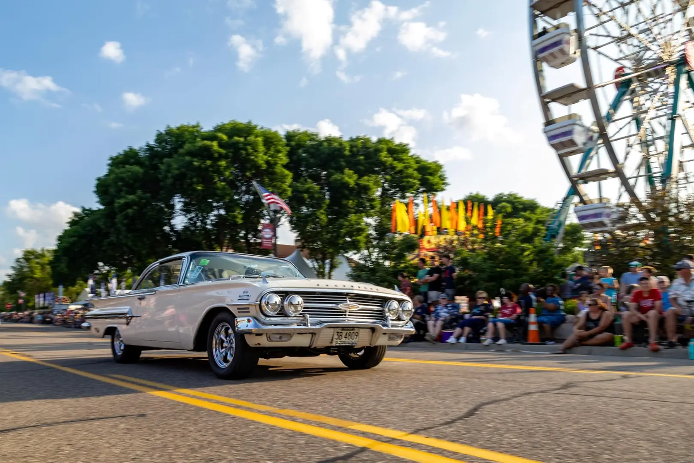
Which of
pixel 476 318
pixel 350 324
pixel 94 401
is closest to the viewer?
pixel 94 401

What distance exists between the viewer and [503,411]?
4.16m

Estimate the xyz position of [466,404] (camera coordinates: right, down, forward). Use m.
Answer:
(0.89, 1.28, 4.48)

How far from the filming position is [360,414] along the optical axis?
4.18 meters

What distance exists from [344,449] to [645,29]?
1358 inches

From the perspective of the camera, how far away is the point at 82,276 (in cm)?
3322

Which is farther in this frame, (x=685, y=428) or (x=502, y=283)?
(x=502, y=283)

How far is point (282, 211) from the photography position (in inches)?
1261

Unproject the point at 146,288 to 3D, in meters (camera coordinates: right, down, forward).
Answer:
(-2.76, 0.78, 8.27)

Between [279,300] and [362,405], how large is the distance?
5.38ft

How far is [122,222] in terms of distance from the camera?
95.1 feet

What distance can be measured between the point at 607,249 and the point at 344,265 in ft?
122

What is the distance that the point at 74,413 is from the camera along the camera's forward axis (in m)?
4.62

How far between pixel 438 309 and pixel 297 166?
70.4 feet

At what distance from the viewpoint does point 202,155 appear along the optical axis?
1138 inches

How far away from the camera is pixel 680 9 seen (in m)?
30.7

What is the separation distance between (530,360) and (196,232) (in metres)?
23.3

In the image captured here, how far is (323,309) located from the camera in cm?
609

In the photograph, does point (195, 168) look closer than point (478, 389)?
No

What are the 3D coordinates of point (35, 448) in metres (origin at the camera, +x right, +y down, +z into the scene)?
(-1.83, 1.27, 3.53)

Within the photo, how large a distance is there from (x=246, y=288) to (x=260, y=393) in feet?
3.76

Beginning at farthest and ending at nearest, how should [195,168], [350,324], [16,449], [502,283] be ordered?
[195,168], [502,283], [350,324], [16,449]

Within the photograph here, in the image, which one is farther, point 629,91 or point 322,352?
point 629,91
